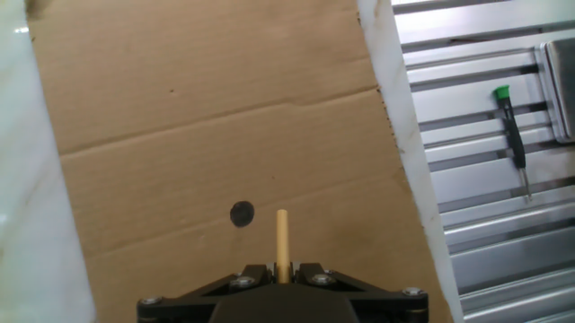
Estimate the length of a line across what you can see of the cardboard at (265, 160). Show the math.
Actual size ≈ 29.5 cm
Edges: (61, 161), (399, 160)
Size in the image = √((399 − 61)² + (161 − 160)²) = 338 px
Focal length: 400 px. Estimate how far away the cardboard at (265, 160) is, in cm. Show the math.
Depth = focal length × actual size / size in the image = 400 × 29.5 / 338 = 34.9 cm
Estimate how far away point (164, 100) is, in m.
0.355
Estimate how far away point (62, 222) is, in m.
0.338
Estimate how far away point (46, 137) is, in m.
0.343
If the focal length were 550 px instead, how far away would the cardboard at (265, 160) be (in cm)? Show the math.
Depth = focal length × actual size / size in the image = 550 × 29.5 / 338 = 48.0 cm
